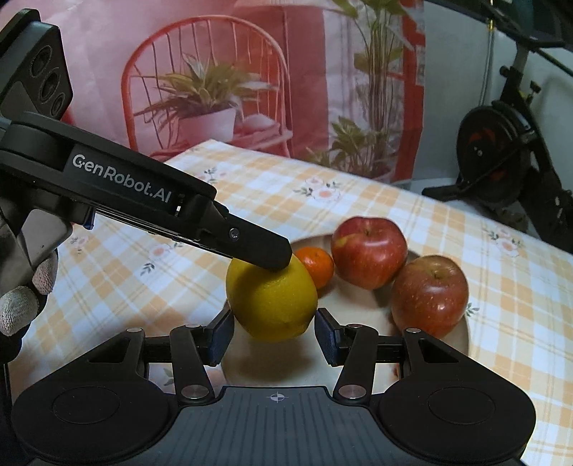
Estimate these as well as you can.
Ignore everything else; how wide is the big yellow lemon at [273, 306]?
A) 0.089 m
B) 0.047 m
B
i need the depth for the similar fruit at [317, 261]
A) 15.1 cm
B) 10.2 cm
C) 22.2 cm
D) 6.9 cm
C
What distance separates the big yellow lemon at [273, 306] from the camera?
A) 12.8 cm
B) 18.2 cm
A
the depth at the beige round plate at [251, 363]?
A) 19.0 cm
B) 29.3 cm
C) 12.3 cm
A
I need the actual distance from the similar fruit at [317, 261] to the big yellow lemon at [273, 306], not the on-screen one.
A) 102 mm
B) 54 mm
A
